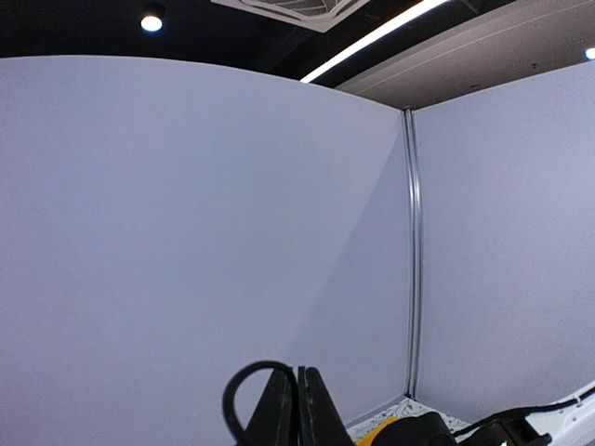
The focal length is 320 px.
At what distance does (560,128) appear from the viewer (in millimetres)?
543

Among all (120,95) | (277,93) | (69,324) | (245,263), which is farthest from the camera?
(277,93)

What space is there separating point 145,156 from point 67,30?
10.114ft

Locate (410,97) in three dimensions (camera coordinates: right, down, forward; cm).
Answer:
(125.0, -131.4, 310.2)

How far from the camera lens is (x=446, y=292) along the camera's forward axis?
84.5cm

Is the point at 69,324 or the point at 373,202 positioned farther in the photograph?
the point at 373,202

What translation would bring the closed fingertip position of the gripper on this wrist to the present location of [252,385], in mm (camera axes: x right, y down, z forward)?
(-97, 330, 561)

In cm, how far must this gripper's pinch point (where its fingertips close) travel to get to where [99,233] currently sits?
55.3

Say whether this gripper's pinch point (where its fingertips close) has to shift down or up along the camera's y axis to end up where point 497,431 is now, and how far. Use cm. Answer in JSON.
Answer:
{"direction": "down", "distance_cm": 15.9}

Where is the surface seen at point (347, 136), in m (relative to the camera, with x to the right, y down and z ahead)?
(0.139, -0.218, 0.811)

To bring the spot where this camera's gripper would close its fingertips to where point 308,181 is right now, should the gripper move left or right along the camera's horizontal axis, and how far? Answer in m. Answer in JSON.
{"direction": "right", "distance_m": 0.031}

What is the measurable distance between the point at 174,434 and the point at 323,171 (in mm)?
714

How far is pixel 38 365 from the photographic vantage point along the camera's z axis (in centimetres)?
42.5

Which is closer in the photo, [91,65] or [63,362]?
[63,362]

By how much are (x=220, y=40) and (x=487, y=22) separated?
8.283 feet

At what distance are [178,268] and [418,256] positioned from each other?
697 millimetres

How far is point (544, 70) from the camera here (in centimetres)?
202.4

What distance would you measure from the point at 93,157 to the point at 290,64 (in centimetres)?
320.7

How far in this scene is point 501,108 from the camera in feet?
2.21

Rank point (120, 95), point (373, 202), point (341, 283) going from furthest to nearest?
point (373, 202) > point (341, 283) > point (120, 95)

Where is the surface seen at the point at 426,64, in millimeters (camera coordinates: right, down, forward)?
(1151, -1350, 2390)

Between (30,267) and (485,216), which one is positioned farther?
(485,216)

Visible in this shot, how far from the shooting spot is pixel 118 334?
519mm

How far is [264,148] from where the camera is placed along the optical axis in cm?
68.9

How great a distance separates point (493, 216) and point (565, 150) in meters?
0.26

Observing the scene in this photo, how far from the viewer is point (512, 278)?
0.67 metres

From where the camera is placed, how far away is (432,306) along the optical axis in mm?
885
